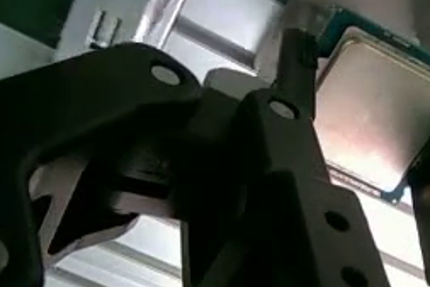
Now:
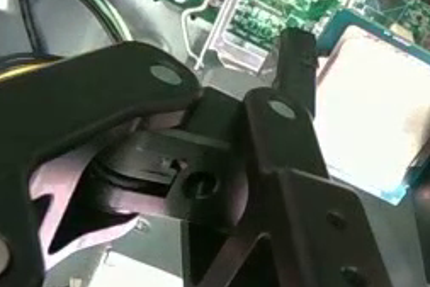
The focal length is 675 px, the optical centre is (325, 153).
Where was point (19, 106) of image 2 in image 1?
on the gripper
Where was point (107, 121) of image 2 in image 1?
on the gripper
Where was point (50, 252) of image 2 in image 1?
on the gripper
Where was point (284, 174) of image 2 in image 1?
on the gripper
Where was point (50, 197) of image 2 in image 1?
on the gripper
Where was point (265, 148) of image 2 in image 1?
on the gripper
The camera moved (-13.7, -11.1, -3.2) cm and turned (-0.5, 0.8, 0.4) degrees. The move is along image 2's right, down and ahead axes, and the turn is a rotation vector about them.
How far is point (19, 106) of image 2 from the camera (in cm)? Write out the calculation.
Same point in image 1: it moves with the camera, so can't triangulate
Depth by eye ≈ 8.7 cm
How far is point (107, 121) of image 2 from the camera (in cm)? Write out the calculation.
Same point in image 1: it moves with the camera, so can't triangulate
Depth by eye ≈ 9.2 cm
